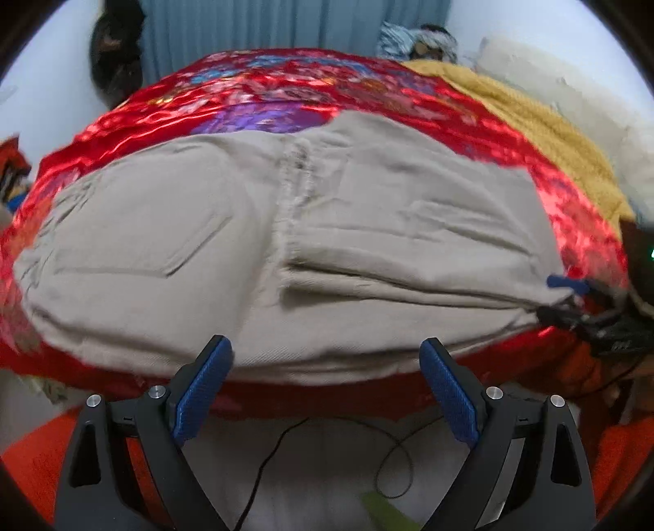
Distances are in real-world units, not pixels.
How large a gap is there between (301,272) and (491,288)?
12.3cm

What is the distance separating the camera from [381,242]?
150 mm

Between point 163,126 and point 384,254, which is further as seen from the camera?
point 163,126

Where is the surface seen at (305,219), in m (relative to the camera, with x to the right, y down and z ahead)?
(-0.011, -0.031, 0.154)

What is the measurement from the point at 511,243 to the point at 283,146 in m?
0.229

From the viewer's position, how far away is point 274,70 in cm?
51.7

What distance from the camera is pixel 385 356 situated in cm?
11.9

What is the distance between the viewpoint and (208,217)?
0.473 feet

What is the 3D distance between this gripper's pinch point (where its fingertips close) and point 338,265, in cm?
3.8

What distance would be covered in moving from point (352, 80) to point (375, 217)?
0.586 m

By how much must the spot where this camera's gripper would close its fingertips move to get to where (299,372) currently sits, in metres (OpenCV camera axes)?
(-0.011, 0.015, -0.016)

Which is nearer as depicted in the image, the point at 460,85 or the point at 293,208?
the point at 293,208

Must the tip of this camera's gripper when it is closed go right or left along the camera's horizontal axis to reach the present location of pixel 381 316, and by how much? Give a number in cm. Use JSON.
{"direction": "right", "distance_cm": 2.8}

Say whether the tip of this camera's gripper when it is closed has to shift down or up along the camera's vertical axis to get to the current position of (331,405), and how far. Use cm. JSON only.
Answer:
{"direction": "down", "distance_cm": 5.1}

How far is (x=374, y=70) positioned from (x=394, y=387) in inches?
39.85

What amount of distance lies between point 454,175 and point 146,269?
281 mm

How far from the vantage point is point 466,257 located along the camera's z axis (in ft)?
0.508

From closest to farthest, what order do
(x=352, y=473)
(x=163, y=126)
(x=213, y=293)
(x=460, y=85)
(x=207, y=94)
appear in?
(x=213, y=293), (x=163, y=126), (x=207, y=94), (x=352, y=473), (x=460, y=85)

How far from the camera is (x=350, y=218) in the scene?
16.1cm

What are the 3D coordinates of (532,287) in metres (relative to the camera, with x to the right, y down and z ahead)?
(0.161, 0.014, 0.145)

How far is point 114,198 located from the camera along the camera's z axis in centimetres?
14.7

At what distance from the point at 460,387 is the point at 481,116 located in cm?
80.4

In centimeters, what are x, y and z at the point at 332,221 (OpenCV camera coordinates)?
(0.6, -3.0, 15.7)

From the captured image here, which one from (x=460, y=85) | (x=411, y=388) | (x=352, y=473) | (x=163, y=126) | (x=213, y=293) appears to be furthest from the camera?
(x=460, y=85)

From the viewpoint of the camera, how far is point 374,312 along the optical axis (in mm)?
119

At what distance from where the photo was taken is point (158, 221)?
137 mm

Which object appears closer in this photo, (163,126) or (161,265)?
(161,265)
